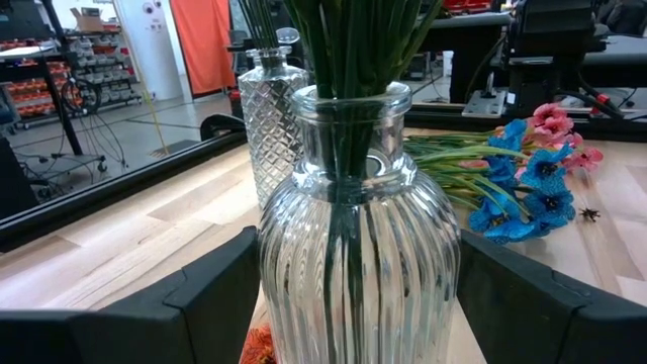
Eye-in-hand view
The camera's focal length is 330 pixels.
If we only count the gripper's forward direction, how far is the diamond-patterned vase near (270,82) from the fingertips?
14.9 centimetres
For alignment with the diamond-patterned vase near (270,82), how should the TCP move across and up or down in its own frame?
5.1 centimetres left, then 4.4 centimetres up
